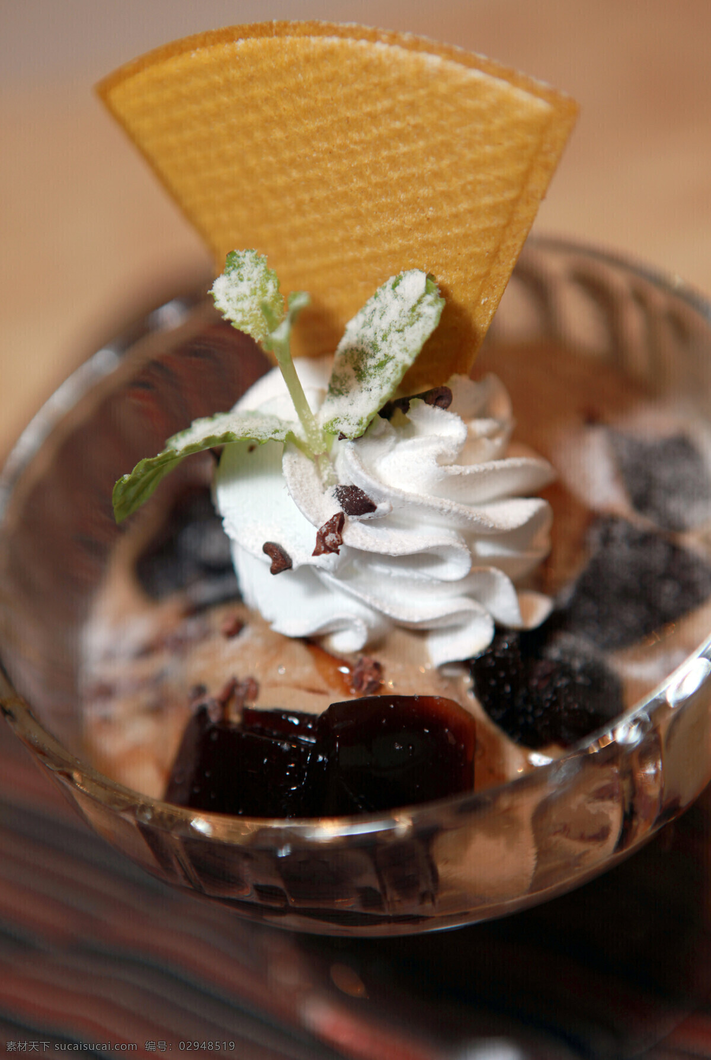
how long is the green mint sprig at (348, 384)
Use centimeters. Leave out the unit.

4.7

how wide would u say the golden wafer wedge is
Use centimeters. Leave out the unit.

5.7

depth of the glossy jelly piece at (244, 772)
Use centimeters. Leave out the unit.

17.8

need width of the whipped cream swirl
Use centimeters. Leave out the unit.

4.3

So how far away from us is the whipped cream swirl in this picture (centimeters)? Leave out the unit.

18.4

